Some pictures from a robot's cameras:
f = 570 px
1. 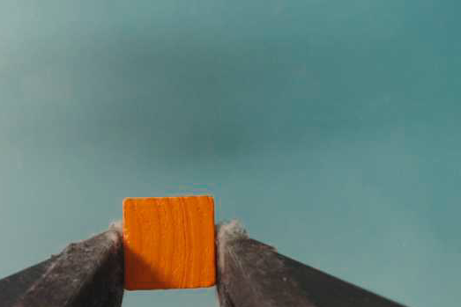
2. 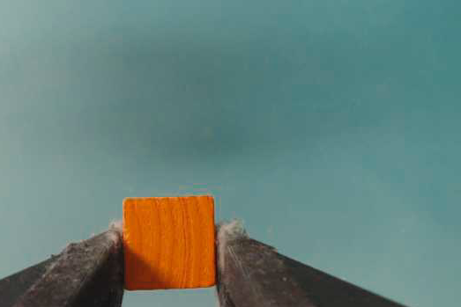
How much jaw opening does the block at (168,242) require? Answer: Probably around 24 mm.
